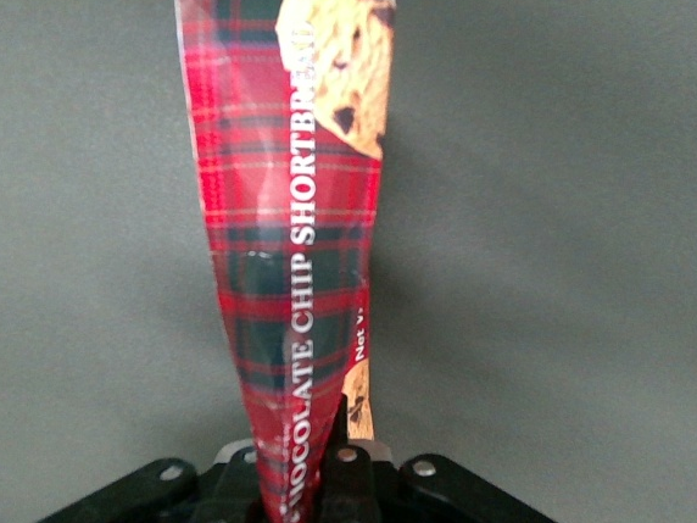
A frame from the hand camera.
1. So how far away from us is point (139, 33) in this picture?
About 0.177 meters from the camera.
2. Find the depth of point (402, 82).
Approximately 0.184 meters.
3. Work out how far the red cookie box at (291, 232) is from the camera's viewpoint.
That's 0.080 meters.
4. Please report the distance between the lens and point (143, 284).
Approximately 0.184 meters.
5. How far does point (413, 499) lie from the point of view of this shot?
Roughly 0.104 meters from the viewpoint.
